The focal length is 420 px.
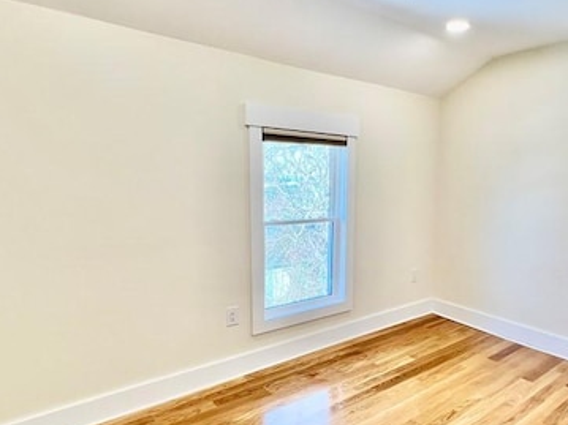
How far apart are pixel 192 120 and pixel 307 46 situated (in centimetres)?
87

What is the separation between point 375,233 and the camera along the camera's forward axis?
3.50 m

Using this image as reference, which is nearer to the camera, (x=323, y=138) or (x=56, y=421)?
(x=56, y=421)

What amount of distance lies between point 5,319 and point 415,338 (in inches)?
105

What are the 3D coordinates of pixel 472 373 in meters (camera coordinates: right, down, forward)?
(1.31, 1.12, 2.68)

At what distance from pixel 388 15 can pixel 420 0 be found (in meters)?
0.26

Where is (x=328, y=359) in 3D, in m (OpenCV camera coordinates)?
(0.35, 1.09, 3.08)

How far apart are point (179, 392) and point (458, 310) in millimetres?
2447

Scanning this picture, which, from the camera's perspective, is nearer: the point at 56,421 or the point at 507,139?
the point at 56,421

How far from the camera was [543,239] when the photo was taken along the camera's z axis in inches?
116

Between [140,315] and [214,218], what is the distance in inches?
27.2

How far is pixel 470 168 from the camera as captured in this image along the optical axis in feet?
11.5

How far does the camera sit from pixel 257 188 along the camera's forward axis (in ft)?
9.40

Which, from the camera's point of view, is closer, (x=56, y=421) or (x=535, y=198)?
(x=56, y=421)

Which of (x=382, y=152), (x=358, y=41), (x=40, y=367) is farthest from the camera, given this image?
(x=382, y=152)

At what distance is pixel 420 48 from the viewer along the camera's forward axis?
9.71ft

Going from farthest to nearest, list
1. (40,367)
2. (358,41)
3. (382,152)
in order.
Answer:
(382,152), (358,41), (40,367)

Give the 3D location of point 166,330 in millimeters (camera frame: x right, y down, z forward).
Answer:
(-661, 713, 2665)

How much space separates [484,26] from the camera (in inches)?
102

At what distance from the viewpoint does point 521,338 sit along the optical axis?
3098mm

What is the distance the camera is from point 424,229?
151 inches

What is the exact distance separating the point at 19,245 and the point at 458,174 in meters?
3.14

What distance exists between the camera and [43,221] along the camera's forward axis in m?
2.32
